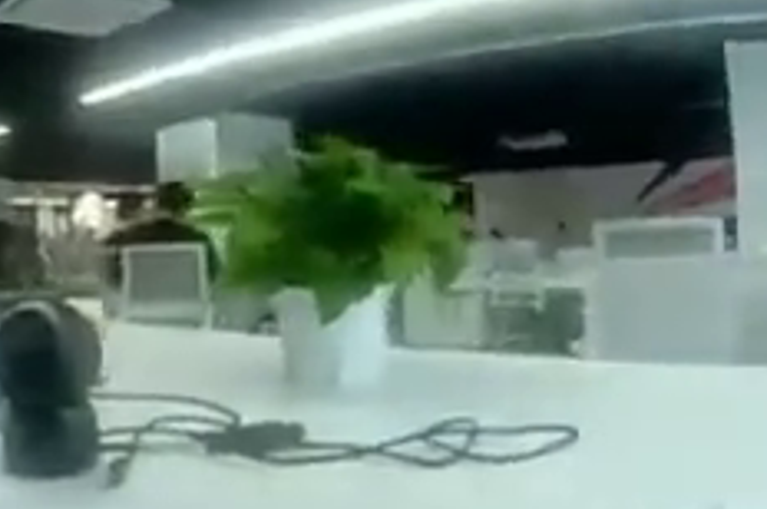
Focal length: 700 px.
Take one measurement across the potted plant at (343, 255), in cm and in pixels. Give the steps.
Actual span ~ 30.0 cm
Endpoints: (303, 149), (383, 359)
Span in pixels = sqrt((383 - 303)**2 + (359 - 149)**2) = 225 px
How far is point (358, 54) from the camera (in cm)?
477.9
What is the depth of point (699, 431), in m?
0.591
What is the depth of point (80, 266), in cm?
518.1
